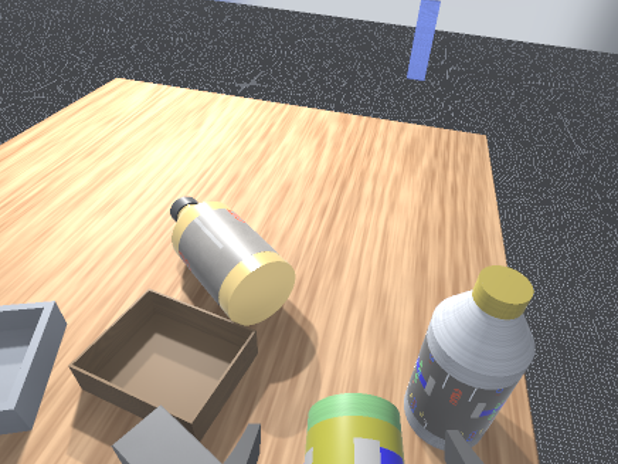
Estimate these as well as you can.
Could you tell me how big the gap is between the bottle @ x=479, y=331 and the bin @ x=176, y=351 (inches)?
5

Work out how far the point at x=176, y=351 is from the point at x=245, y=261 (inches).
4

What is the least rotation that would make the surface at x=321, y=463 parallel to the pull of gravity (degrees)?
45

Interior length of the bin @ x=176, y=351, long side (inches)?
4

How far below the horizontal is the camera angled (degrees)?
39

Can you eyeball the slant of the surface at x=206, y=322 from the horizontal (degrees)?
90

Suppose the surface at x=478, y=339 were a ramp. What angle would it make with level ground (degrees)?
56

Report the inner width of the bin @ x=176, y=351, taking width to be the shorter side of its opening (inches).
3

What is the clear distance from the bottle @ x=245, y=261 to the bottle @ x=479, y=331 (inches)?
5

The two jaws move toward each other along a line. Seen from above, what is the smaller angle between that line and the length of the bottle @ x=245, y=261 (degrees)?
49

